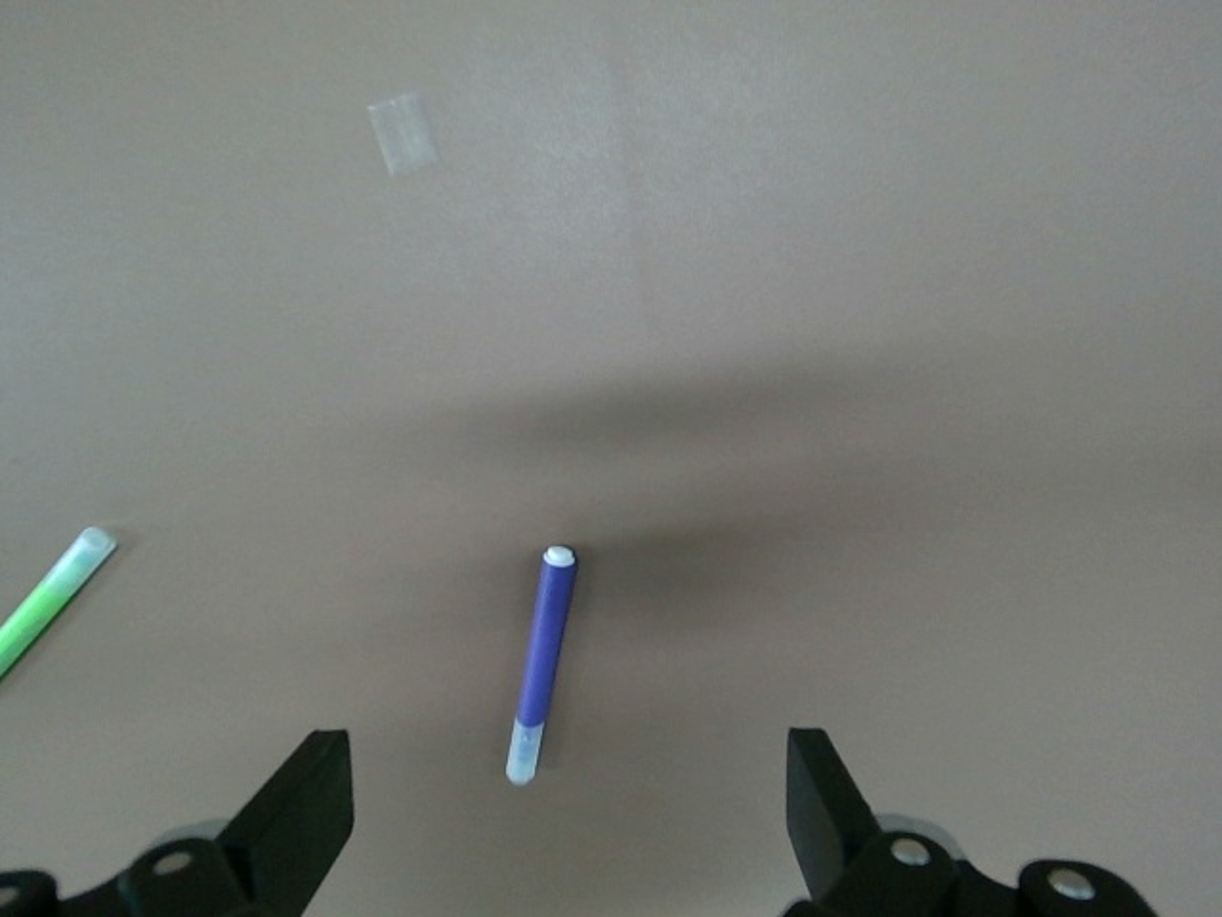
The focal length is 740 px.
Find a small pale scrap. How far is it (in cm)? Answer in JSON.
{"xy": [401, 125], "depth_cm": 32.1}
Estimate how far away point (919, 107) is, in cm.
31.3
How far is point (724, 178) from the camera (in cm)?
32.2
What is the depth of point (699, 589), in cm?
36.9
